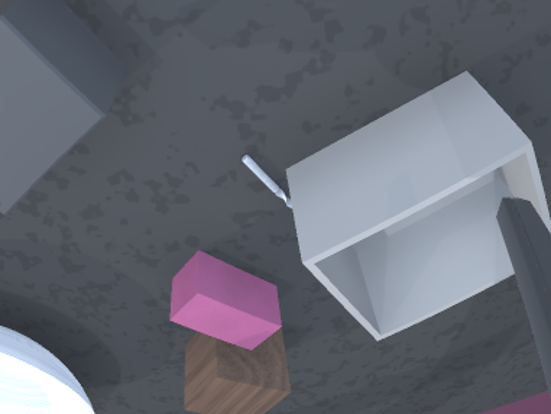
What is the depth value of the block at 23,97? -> About 14.7 centimetres.
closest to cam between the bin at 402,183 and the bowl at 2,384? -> The bin.
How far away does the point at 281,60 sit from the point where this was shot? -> About 19.2 centimetres.
